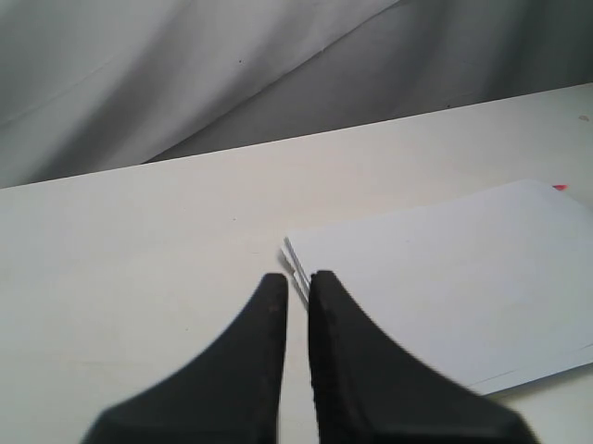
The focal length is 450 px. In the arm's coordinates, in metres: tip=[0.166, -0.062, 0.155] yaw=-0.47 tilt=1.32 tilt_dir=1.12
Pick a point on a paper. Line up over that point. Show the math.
Paper: at (454, 267)
Spot straight below the gripper: below the picture
Error right in the picture ~ 0.134 m
Error up in the picture ~ 0.232 m
Picture right, in the arm's axes = (cos(yaw), sin(yaw)) = (cos(-0.47), sin(-0.47)) = (0.892, -0.453)
Picture up, in the arm's axes = (-sin(yaw), cos(yaw)) = (0.453, 0.892)
Move = error right * picture right + error up * picture up = 0.134 * (0.892, -0.453) + 0.232 * (0.453, 0.892) = (0.225, 0.146) m
Target = tip + move = (0.166, -0.062) + (0.225, 0.146) = (0.391, 0.084) m
Length of the move = sqrt(0.225**2 + 0.146**2) = 0.268 m
Lined up before the move (within 0.02 m)? 0.268 >= 0.02, so no
